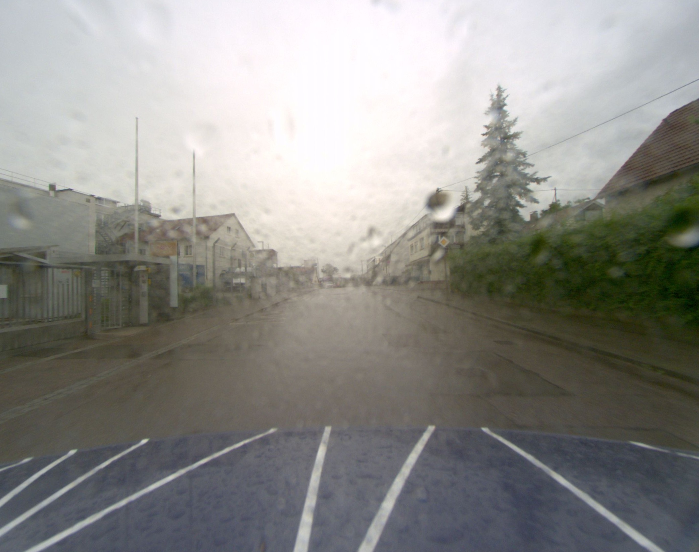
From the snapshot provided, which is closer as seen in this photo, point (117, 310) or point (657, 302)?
point (657, 302)

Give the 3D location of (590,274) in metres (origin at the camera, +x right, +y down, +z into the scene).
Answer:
(6.01, -0.03, 8.16)

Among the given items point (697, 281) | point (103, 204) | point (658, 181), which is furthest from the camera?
point (103, 204)

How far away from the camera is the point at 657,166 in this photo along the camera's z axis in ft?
53.1

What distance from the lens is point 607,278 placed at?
24.9 ft

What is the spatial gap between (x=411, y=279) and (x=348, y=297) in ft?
85.3

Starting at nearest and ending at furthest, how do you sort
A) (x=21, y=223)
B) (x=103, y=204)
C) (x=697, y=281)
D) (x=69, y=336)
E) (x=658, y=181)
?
(x=697, y=281)
(x=69, y=336)
(x=658, y=181)
(x=21, y=223)
(x=103, y=204)

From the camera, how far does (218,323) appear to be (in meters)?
10.9

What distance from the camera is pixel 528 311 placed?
432 inches

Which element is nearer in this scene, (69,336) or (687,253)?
(687,253)

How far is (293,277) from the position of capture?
37669 millimetres

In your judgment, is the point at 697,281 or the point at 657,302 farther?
the point at 657,302

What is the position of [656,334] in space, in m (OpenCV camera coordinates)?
(6.43, 1.23, 6.95)

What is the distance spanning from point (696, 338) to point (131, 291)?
15.1 metres

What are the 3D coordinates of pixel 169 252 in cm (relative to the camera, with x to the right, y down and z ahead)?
(-730, -96, 1181)

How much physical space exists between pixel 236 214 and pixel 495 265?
38238mm

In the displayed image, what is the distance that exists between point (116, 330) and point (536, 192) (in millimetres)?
20089

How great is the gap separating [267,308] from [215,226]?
2876 centimetres

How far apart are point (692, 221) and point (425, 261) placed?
3280cm

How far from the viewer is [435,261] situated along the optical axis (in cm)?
3659

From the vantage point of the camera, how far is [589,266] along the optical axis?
8.33m

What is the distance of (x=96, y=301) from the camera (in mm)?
9054

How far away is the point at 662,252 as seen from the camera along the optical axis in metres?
6.42
